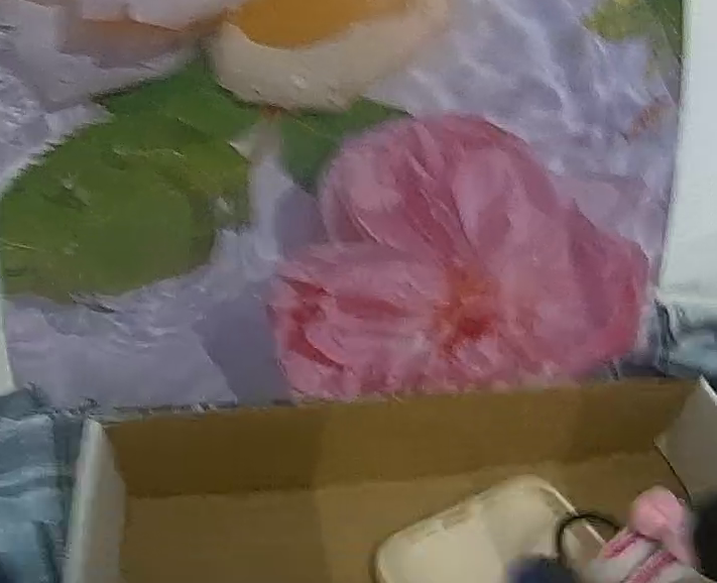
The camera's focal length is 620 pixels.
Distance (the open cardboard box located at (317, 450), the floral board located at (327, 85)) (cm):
13.1
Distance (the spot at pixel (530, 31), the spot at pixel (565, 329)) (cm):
13.1
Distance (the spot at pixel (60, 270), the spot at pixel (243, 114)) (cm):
9.2
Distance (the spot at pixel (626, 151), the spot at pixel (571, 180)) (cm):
3.3
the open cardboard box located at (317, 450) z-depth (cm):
20.1
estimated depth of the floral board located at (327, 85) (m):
0.221
